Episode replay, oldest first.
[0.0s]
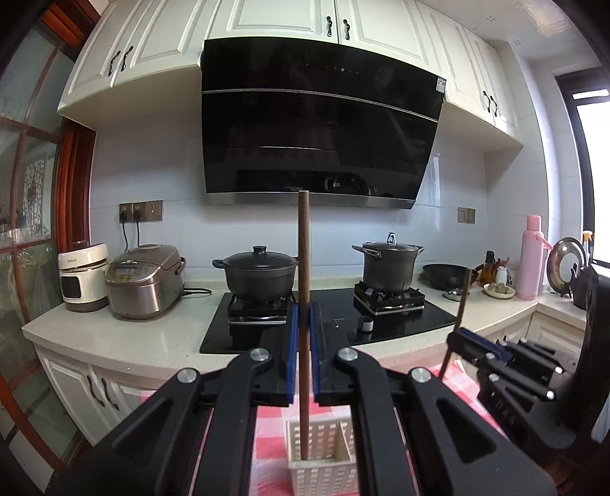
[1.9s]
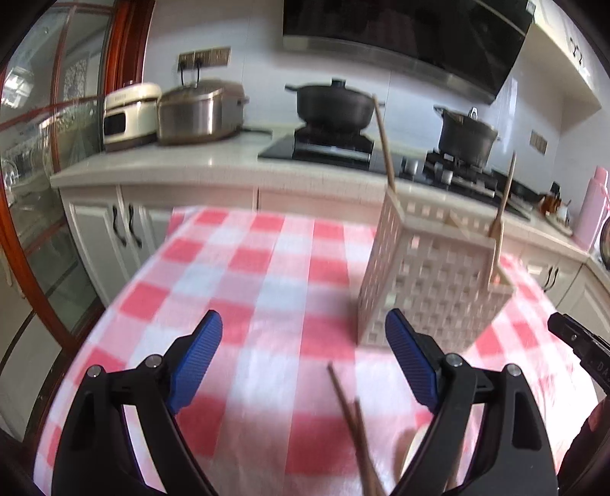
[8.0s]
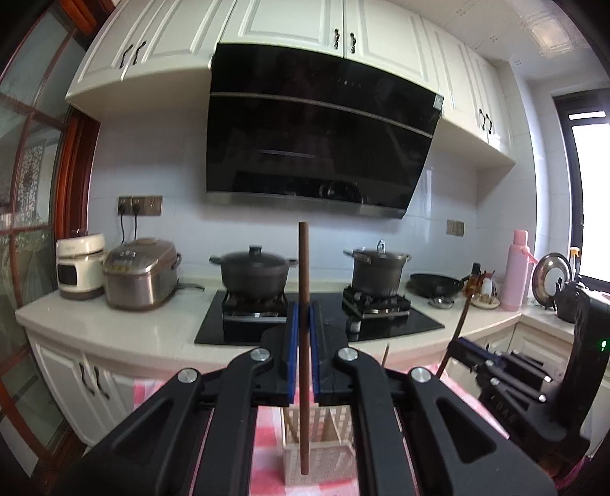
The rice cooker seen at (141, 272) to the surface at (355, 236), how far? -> 37.1 inches
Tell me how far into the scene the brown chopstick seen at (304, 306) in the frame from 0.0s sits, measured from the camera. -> 4.8 inches
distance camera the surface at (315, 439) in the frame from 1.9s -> 5.7 inches
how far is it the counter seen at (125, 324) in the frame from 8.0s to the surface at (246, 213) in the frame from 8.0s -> 27.0 inches
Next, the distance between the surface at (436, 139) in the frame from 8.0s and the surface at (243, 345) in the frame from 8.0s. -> 51.2 inches
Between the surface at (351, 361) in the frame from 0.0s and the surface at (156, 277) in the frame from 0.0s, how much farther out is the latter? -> 22.1 inches
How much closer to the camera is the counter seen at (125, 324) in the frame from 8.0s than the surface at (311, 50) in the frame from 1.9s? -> 4.7 inches
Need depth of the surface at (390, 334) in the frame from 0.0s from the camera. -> 23.9 inches
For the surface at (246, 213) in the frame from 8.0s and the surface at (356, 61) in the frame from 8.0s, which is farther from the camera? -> The surface at (246, 213) in the frame from 8.0s
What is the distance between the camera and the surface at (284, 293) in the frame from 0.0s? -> 28.6 inches
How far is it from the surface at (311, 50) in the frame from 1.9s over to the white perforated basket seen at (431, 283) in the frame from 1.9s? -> 36.2 inches
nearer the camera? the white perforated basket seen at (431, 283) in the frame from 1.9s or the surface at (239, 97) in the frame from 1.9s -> The white perforated basket seen at (431, 283) in the frame from 1.9s
